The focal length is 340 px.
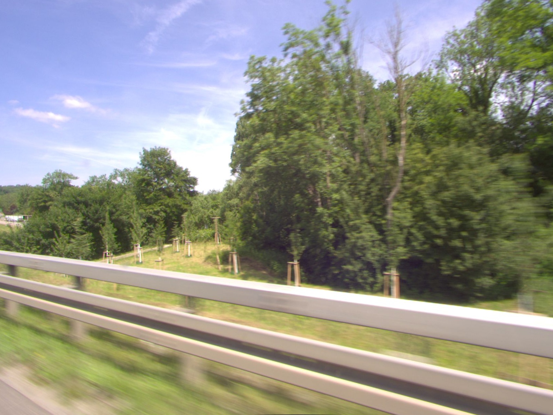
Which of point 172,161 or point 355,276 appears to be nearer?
point 355,276

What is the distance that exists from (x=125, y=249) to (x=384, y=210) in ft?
154

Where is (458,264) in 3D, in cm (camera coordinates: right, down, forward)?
(908, 272, 1642)

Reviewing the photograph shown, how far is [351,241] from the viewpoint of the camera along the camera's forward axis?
19.8m

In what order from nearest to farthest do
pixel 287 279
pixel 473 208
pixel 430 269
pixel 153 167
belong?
1. pixel 473 208
2. pixel 430 269
3. pixel 287 279
4. pixel 153 167

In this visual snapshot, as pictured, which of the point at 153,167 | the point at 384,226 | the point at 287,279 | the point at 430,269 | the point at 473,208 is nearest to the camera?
the point at 473,208

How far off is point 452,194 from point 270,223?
88.1 feet

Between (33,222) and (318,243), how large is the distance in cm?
3549

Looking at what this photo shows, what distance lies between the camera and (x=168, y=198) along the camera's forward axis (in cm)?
6182

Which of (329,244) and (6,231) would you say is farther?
(6,231)

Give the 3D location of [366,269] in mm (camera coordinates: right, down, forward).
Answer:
(6150, 4031, 22734)

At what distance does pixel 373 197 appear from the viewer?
22577 mm

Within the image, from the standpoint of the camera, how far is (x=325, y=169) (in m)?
27.2

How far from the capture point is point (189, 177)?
2630 inches

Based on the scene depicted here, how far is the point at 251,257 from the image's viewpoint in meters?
34.0

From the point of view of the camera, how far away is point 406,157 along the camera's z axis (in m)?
20.2

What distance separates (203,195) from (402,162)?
159 feet

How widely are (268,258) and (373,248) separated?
1383 centimetres

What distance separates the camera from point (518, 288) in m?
17.2

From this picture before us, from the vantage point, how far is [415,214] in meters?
20.7

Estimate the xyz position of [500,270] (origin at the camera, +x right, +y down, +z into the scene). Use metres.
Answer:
(11.99, 3.21, 17.42)

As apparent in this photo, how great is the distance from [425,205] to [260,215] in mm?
19407

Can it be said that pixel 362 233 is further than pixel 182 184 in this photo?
No
